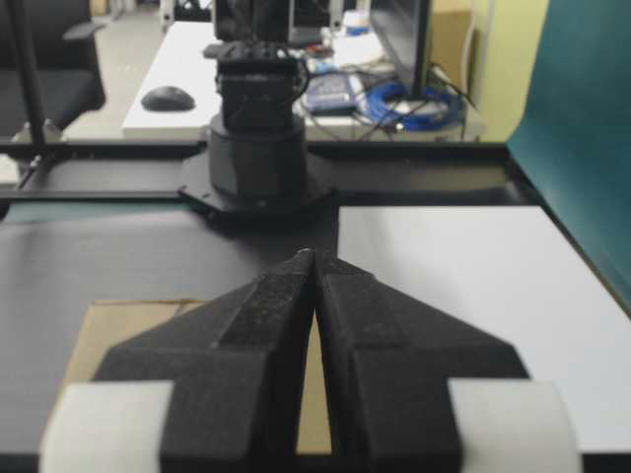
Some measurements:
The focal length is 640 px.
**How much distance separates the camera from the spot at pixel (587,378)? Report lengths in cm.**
About 36.1 cm from the camera.

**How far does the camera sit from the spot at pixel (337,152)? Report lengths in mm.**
Around 650 mm.

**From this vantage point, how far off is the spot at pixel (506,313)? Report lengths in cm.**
Approximately 41.1 cm.

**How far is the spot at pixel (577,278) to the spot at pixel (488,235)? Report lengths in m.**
0.076 m

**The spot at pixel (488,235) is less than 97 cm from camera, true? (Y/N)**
Y.

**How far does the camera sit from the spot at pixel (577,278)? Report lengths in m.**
Looks like 0.451 m.

